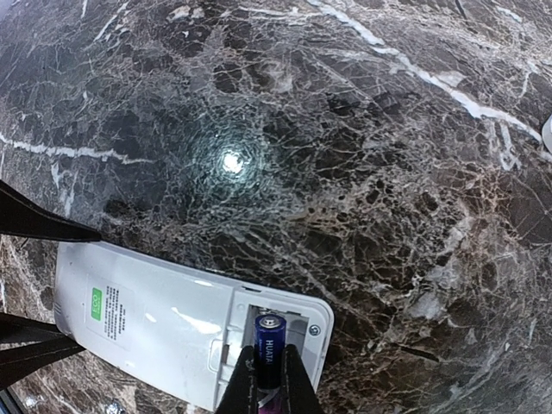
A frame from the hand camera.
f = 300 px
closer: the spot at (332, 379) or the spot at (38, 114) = The spot at (332, 379).
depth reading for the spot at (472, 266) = 93 millimetres.
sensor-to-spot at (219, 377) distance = 97 millimetres.
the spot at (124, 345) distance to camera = 108 millimetres.
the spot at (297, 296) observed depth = 100 millimetres.
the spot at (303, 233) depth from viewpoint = 113 millimetres.
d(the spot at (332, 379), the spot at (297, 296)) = 40 millimetres.
